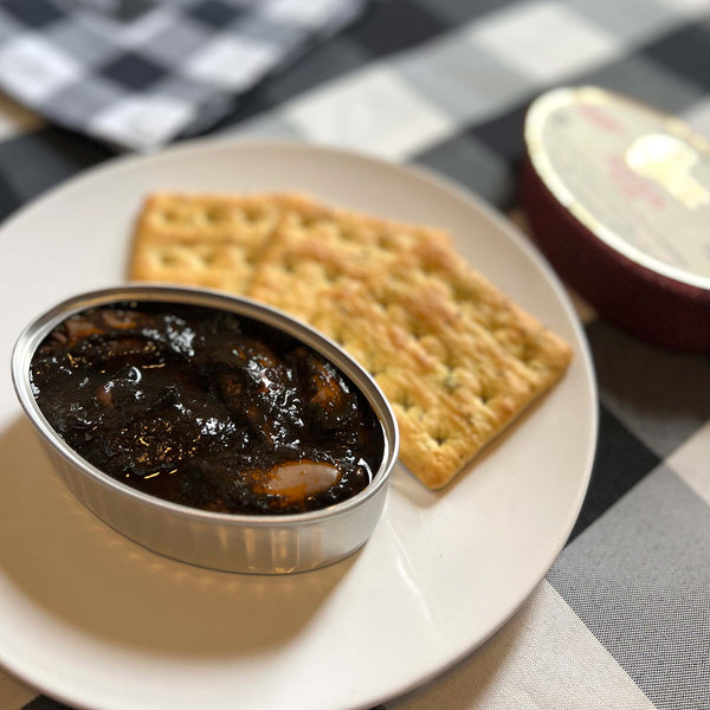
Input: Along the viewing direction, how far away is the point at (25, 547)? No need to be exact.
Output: 29 centimeters
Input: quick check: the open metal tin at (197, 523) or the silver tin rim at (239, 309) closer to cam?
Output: The open metal tin
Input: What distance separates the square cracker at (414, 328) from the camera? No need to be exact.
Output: 35 centimeters
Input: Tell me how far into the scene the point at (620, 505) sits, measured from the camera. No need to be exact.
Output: 33 centimeters
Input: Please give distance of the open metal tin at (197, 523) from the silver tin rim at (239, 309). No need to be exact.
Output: 7 centimeters
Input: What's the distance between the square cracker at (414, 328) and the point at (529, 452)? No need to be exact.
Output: 5 centimeters
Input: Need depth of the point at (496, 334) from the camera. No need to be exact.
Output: 35 centimeters
